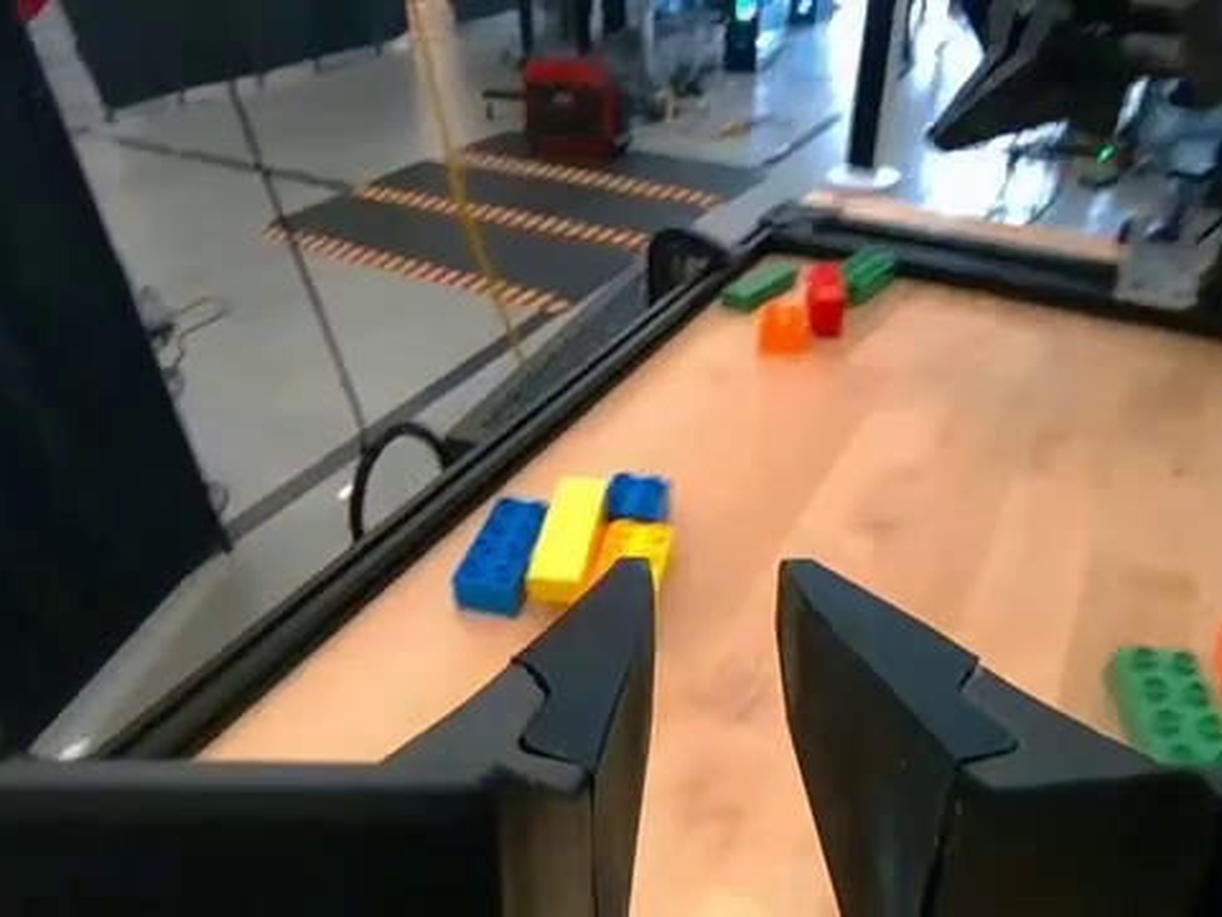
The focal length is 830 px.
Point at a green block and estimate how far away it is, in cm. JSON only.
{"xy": [1174, 724], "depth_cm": 31.5}
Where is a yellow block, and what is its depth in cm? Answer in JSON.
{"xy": [563, 551], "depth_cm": 37.7}
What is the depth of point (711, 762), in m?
0.33
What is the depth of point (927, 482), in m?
0.47
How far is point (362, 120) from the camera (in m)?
4.49
